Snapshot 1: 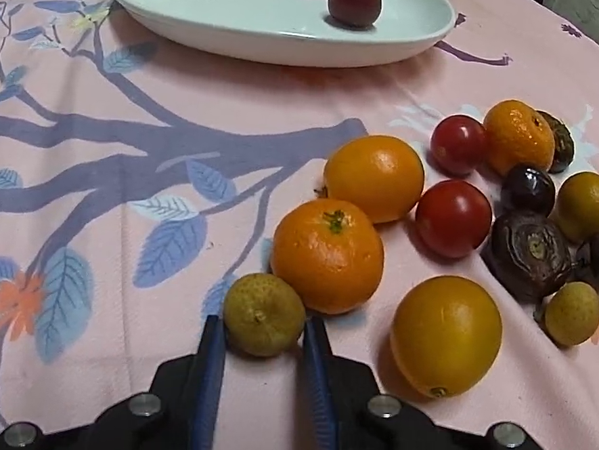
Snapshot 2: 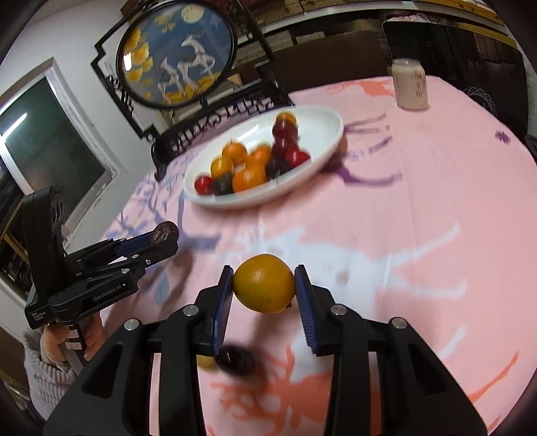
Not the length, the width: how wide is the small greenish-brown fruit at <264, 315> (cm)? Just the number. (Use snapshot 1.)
2.4
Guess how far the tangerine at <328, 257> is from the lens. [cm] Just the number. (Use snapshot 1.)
12.1
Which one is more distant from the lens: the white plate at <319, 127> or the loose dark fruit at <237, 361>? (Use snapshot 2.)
white plate
